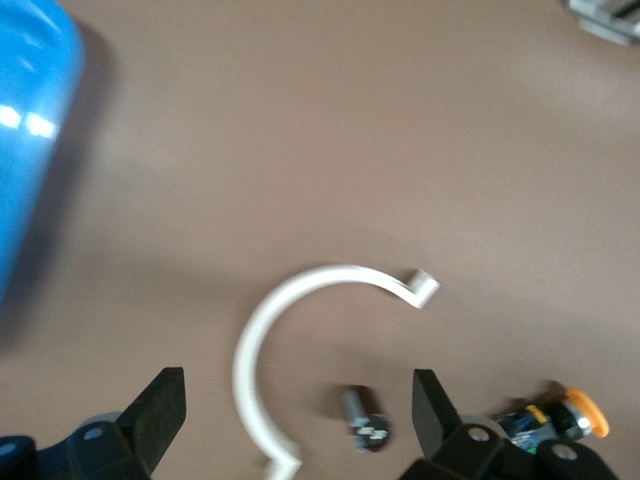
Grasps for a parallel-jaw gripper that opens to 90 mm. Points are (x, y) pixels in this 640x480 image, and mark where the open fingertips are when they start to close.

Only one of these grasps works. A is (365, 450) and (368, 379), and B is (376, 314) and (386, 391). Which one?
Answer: A

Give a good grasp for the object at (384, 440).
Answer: [[334, 425], [394, 401]]

